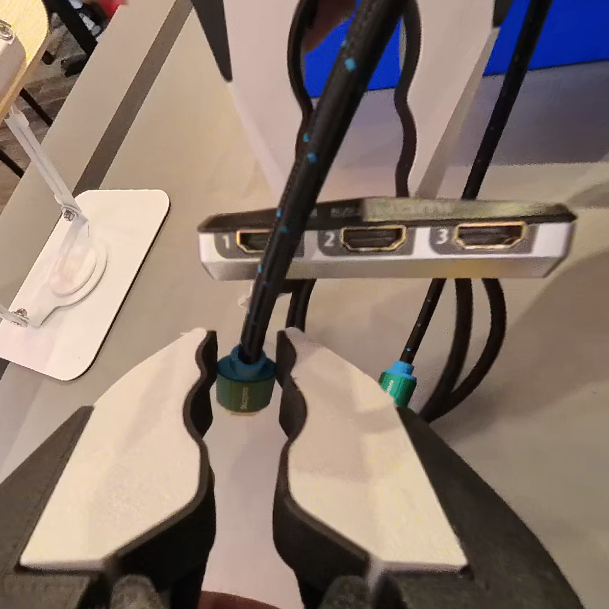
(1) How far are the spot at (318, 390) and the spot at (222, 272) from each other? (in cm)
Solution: 4.2 centimetres
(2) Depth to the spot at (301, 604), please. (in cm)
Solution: 21.6 centimetres
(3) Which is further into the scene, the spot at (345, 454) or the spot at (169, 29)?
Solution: the spot at (169, 29)
